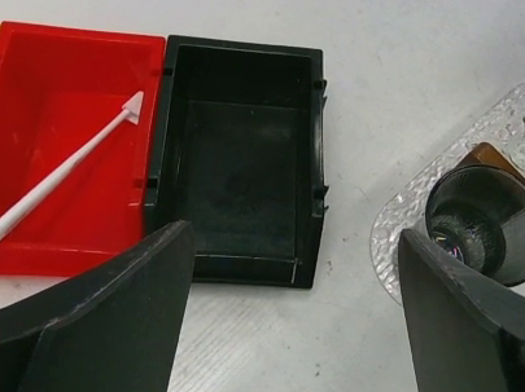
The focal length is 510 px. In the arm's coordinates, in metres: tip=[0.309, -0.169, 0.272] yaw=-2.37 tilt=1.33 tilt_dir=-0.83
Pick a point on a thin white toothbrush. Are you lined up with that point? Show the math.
Thin white toothbrush: pixel (42, 186)
Where the gripper would land if lowered vertically: (261, 349)
Gap right in the picture ≈ -0.164 m
Gap up in the picture ≈ 0.100 m
Picture right, in the arm's axes = (cos(yaw), sin(yaw)) = (cos(-2.37), sin(-2.37)) = (-0.717, -0.697)
Picture up, in the arm's axes = (-sin(yaw), cos(yaw)) = (0.697, -0.717)
Move = gap right × picture right + gap up × picture up = -0.164 × (-0.717, -0.697) + 0.100 × (0.697, -0.717) = (0.187, 0.043) m
Goal = tip + move = (0.309, -0.169) + (0.187, 0.043) = (0.496, -0.126) m
Length of the move = √(0.187² + 0.043²) = 0.192 m
Lined up (within 0.02 m)? 0.192 ≥ 0.02, so no
